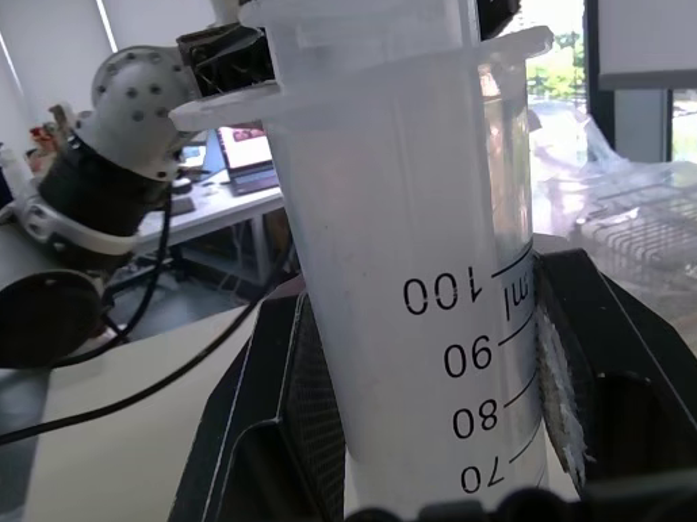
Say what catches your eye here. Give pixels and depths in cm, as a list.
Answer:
- syringe (409, 288): 7.1 cm

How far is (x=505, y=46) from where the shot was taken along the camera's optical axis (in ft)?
0.218

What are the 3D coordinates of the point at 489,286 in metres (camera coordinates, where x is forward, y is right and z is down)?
(0.073, 0.019, 0.003)

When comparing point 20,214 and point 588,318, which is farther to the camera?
point 20,214

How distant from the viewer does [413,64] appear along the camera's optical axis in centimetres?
6.3

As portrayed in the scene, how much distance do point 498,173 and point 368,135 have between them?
0.060 feet

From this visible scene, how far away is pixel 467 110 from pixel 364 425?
0.163ft

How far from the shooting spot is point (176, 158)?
294 mm

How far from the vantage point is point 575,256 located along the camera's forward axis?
0.263 ft

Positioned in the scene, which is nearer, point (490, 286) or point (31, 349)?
point (490, 286)

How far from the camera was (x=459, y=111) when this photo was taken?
65 mm

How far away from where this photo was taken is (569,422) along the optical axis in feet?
0.236

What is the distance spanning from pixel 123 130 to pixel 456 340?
247mm

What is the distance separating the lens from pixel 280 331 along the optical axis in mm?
79

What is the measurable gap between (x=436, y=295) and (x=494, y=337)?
0.039ft

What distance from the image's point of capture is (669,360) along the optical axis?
2.48 inches

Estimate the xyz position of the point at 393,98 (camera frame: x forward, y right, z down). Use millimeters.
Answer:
(64, 5, -20)

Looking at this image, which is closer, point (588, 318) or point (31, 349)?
point (588, 318)
